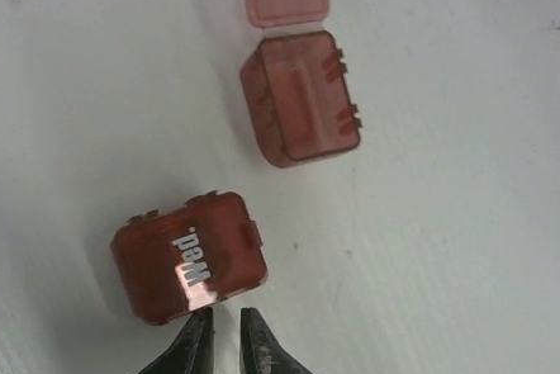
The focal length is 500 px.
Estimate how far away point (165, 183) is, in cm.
15.6
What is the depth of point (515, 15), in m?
0.205
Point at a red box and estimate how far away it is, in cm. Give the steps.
Location: (184, 259)
Opposite edges: (123, 279), (257, 232)
Size in the image = √((257 - 123)² + (279 - 232)²) = 142 px
Actual size ≈ 3.9 cm
Distance from the camera = focal length · actual size / size in the image = 500 · 3.9 / 142 = 13.7 cm
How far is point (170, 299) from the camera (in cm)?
13.1
